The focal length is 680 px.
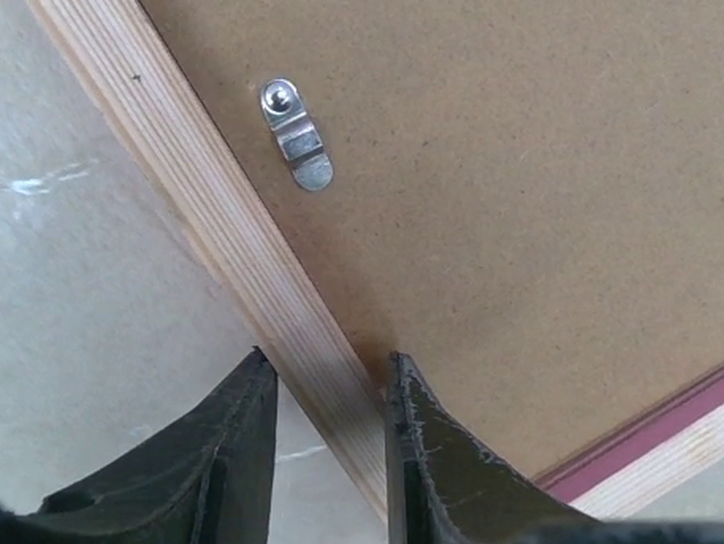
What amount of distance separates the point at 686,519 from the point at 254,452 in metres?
0.148

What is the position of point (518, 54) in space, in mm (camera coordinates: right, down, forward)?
(33, -45, 140)

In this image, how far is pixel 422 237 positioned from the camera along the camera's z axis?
0.493ft

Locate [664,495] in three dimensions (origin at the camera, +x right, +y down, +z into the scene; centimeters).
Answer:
(8.9, 6.5, 19.9)

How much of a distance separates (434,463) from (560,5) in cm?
10.0

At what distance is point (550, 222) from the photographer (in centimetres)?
15.6

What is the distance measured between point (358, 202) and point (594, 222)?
57 millimetres

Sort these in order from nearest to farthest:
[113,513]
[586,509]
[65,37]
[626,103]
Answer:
[113,513], [65,37], [626,103], [586,509]

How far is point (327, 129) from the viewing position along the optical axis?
0.452ft

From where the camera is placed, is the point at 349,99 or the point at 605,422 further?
the point at 605,422

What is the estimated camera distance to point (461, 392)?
0.548ft

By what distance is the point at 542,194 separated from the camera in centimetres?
15.3

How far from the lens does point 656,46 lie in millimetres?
147

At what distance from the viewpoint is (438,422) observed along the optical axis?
102 millimetres

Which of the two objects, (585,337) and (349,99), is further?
(585,337)

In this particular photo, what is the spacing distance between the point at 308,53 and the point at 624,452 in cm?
13.0

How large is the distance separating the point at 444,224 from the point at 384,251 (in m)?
0.015

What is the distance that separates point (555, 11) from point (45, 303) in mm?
123

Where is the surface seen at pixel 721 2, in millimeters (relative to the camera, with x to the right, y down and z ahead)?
(79, -59, 146)

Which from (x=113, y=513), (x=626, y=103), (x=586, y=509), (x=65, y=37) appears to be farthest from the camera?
(x=586, y=509)

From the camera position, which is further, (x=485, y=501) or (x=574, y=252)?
(x=574, y=252)

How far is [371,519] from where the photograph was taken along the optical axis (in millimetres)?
178

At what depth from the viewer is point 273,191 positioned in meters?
0.140
